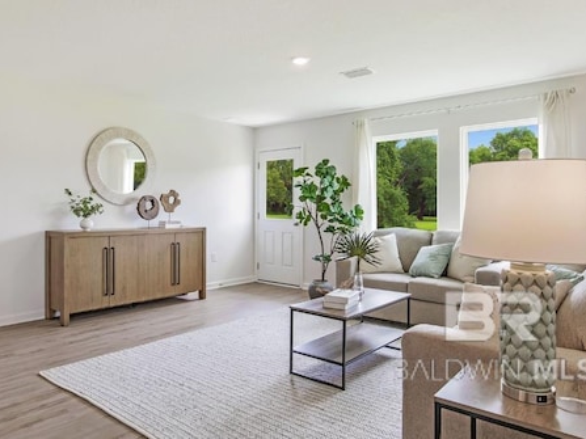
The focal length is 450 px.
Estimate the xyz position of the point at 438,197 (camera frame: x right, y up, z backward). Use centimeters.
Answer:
(160, 25, -520)

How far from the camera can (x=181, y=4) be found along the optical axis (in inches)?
104

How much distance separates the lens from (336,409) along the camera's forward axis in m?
2.54

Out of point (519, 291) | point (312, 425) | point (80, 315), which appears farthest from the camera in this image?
point (80, 315)

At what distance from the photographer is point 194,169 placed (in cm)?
591

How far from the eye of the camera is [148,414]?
237 centimetres

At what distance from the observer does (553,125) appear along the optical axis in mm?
4440

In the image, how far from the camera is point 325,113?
5.88 m

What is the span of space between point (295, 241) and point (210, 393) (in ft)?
12.5

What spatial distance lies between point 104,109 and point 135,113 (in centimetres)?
41

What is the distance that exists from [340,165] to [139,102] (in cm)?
263

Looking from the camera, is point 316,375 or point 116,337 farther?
point 116,337

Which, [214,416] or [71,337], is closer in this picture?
[214,416]

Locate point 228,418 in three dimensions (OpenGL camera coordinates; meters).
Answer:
(-0.35, -1.06, -2.38)

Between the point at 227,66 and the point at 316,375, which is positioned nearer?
the point at 316,375

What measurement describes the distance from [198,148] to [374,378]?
398 centimetres

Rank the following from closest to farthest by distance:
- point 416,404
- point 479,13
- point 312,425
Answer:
point 416,404 < point 312,425 < point 479,13

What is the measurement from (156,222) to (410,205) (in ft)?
10.1

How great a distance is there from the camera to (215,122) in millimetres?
6227

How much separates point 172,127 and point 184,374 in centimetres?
352

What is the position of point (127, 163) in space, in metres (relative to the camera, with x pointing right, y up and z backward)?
(-1.93, 0.66, -5.07)

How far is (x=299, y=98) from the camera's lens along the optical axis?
5074 millimetres

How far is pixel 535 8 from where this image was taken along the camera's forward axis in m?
2.89
